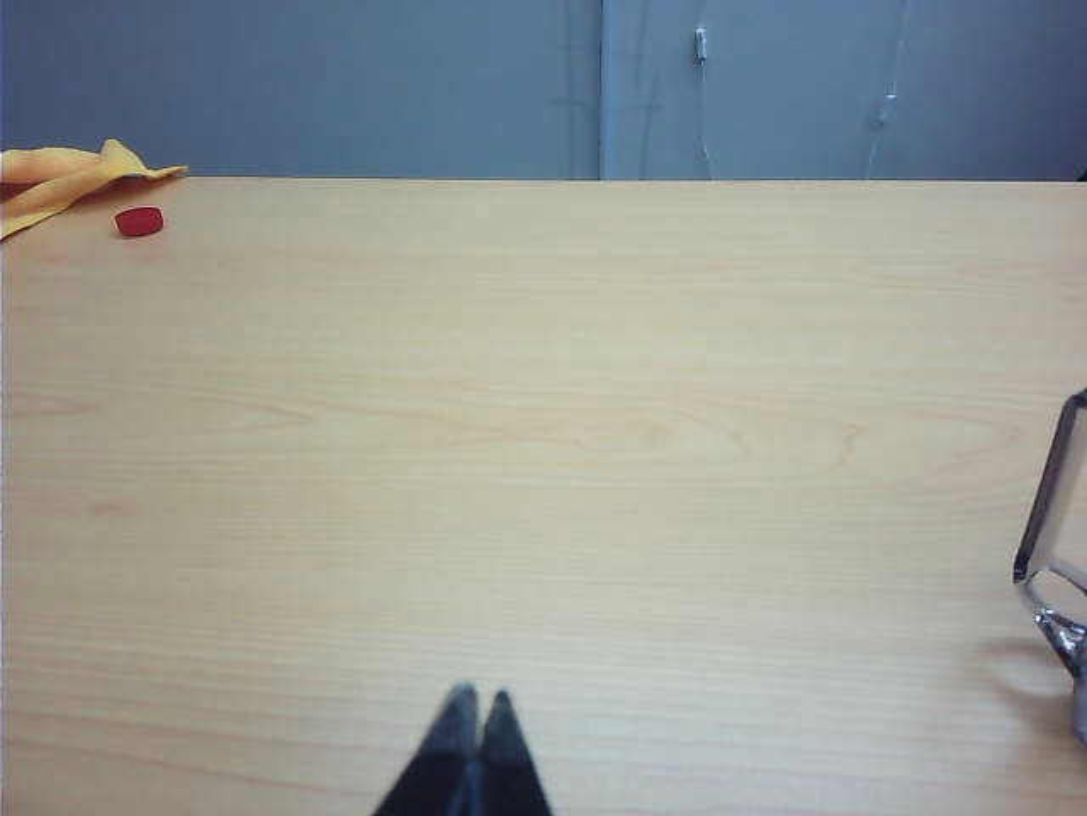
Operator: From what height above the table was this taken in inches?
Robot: 8.5
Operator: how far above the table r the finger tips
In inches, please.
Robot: 5.2
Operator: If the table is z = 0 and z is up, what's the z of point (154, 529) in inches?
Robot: 0.0
